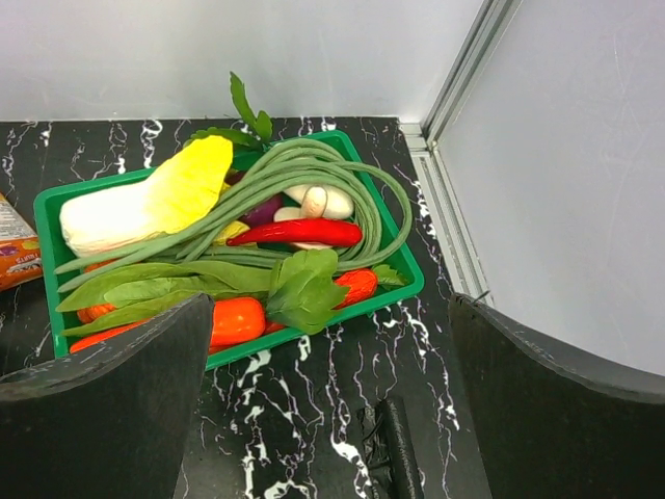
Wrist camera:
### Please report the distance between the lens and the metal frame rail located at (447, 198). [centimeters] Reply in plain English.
In camera coordinates, the metal frame rail located at (447, 198) has a depth of 62.9 cm.

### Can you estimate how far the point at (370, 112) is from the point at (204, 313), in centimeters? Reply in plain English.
distance from the point at (204, 313) to the point at (370, 112) is roughly 57.7 cm

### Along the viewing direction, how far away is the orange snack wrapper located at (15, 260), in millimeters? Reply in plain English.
Measured from the camera, the orange snack wrapper located at (15, 260) is 428 mm away.

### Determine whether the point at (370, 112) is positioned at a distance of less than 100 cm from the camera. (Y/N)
Y

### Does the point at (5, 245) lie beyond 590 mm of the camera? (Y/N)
N

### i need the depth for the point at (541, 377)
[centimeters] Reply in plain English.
Along the camera's viewing axis, the point at (541, 377) is 8.4 cm out.

